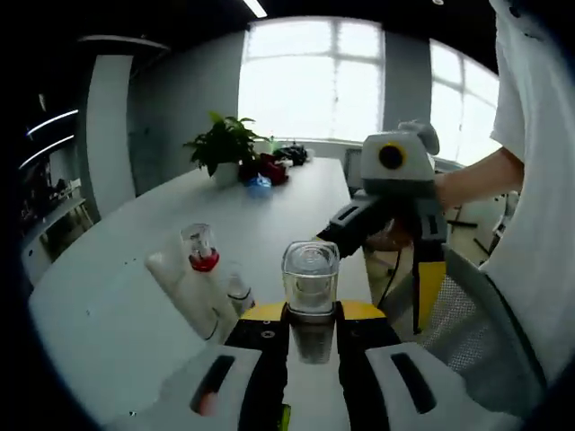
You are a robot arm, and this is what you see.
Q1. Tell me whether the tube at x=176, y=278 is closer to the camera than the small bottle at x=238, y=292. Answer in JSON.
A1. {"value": true}

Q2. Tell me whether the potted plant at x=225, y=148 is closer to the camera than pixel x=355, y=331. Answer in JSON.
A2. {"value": false}

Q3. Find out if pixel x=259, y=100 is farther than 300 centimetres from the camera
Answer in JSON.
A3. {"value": false}

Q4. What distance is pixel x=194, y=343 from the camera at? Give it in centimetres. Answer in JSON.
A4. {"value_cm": 21.4}

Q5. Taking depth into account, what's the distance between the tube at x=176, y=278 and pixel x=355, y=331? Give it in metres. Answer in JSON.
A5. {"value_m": 0.176}

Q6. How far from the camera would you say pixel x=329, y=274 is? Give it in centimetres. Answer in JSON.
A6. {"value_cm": 8.8}

